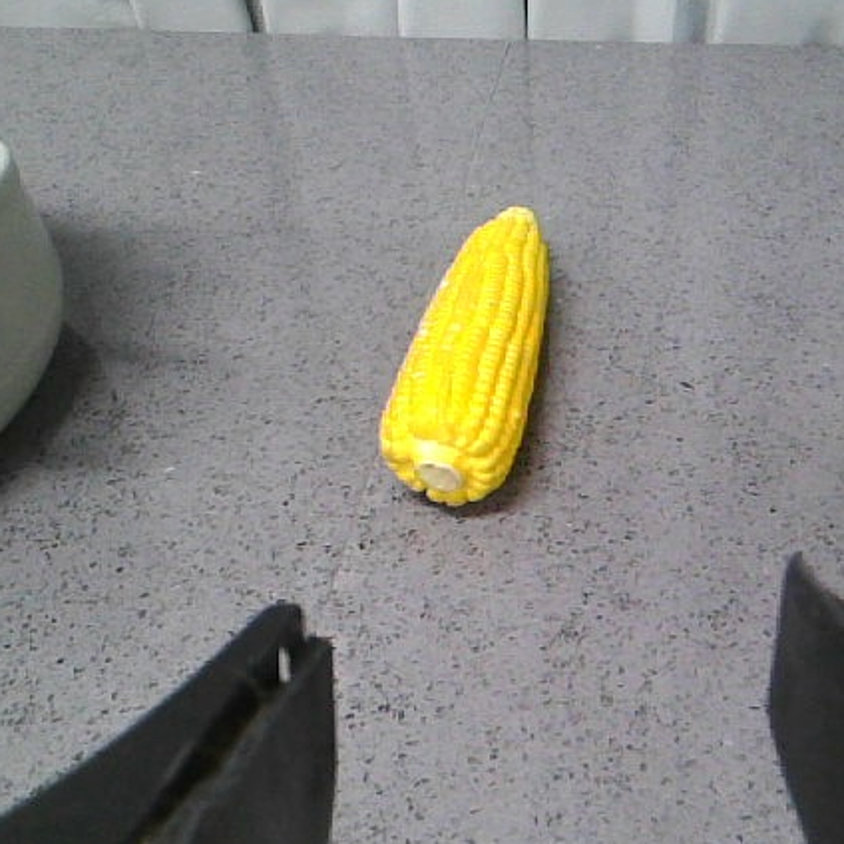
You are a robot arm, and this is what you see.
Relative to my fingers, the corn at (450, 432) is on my left.
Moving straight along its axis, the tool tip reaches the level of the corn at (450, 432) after 9 inches.
